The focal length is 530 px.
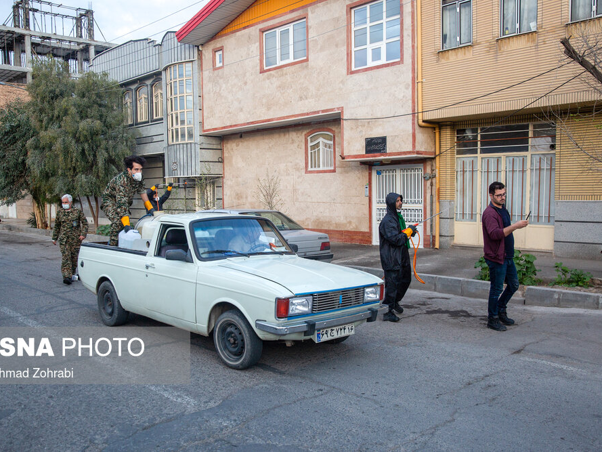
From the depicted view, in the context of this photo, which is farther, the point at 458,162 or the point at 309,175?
the point at 309,175

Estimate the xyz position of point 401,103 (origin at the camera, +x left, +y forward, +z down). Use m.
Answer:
(-2.61, 13.66, -3.17)

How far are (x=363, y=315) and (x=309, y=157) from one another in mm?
12231

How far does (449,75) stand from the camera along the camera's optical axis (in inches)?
504

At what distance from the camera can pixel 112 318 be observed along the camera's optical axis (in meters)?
6.91

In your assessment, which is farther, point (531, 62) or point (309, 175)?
point (309, 175)

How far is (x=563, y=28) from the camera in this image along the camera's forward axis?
36.4ft

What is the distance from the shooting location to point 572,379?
4999 millimetres

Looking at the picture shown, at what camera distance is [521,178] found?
1274 centimetres

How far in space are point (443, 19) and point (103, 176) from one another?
47.2 feet

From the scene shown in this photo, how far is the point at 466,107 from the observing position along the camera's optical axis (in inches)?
492

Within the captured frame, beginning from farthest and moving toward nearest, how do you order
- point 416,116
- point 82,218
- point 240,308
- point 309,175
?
point 309,175
point 416,116
point 82,218
point 240,308

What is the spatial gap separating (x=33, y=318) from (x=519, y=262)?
7.80 meters

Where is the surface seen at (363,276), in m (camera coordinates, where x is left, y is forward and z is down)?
(-0.67, 5.66, 0.54)

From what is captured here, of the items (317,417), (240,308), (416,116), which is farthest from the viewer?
(416,116)

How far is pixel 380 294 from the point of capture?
5635mm

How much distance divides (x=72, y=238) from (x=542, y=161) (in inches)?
416

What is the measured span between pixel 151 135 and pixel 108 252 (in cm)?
1712

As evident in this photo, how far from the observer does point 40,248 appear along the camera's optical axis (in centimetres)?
1770

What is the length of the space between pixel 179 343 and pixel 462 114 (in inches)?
363

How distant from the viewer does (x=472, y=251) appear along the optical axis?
13322 mm

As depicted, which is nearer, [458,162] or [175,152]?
[458,162]

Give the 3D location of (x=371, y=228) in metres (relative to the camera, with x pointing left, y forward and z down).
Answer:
(-2.06, 15.44, 0.06)
